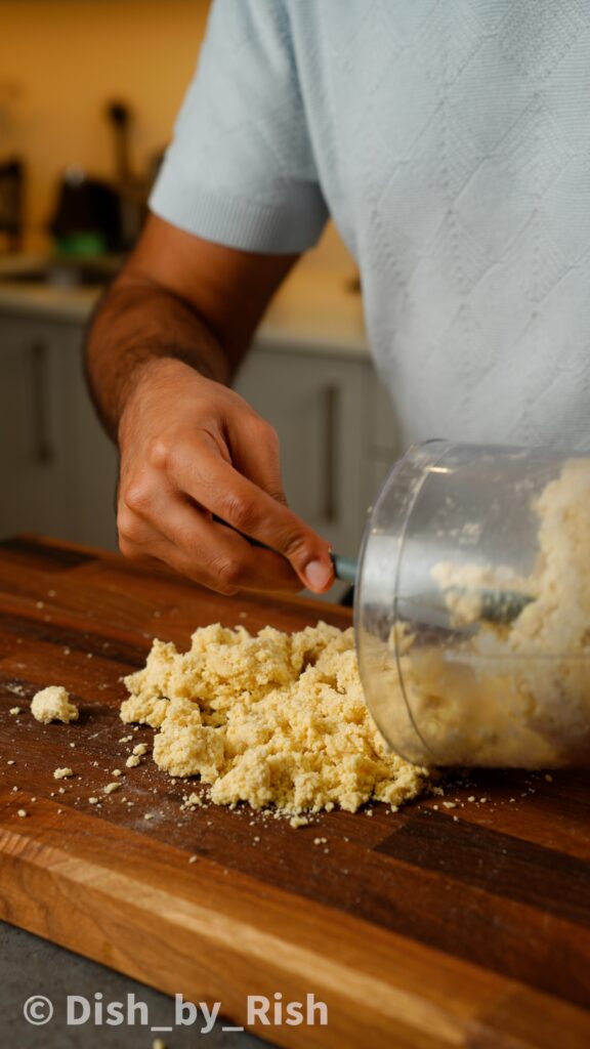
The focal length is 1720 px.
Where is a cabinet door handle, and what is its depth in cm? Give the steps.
Location: (331, 452)
Edges: (330, 523), (332, 385)
Span in pixels = √((332 - 330)² + (523 - 385)²) = 138 px
True span ≈ 16.5 cm
Distance = focal length · true span / span in pixels = 1720 · 16.5 / 138 = 205.7 cm
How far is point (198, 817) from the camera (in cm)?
94.6
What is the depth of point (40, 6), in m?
2.605
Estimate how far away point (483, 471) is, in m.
0.933
